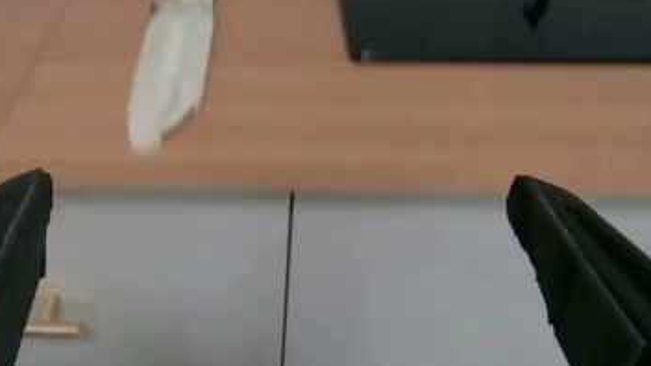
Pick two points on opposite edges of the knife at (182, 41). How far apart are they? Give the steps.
Real size ≈ 3.9 cm
Endpoints: (143, 35), (211, 47)
Size in pixels = sqrt((211 - 143)^2 + (47 - 35)^2) = 69 px
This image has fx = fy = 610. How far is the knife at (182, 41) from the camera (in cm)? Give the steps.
Distance = focal length * real size / size in pixels = 610 * 3.9 / 69 = 34.5 cm
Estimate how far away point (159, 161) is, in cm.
28.7
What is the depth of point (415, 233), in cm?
30.8
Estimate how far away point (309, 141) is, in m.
0.300
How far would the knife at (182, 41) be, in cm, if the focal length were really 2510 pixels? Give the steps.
Distance = focal length * real size / size in pixels = 2510 * 3.9 / 69 = 141.9 cm
